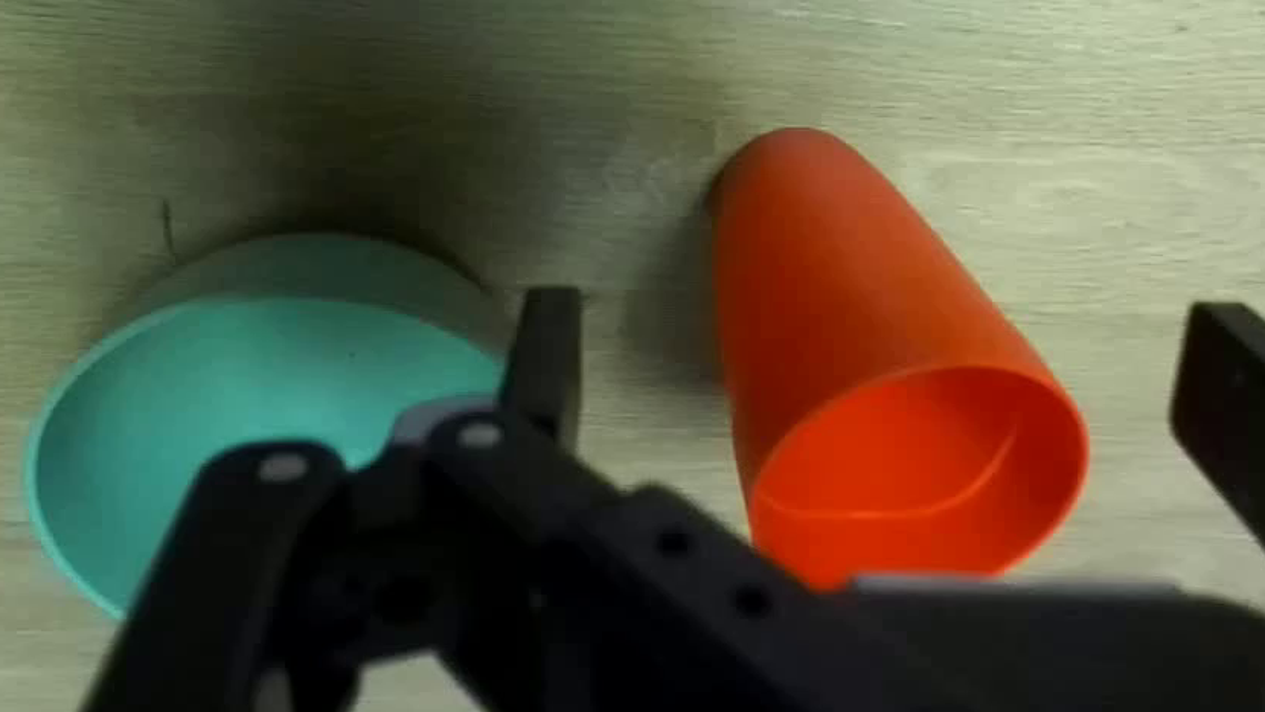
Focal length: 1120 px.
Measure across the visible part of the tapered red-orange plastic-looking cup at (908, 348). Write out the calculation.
Actual span ≈ 7.0 cm
Edges: (725, 375), (1018, 332)
Span in pixels = sqrt((1018 - 725)^2 + (375 - 332)^2) = 296 px
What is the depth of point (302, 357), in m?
0.37
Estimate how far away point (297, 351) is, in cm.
36.7
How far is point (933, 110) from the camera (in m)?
0.35
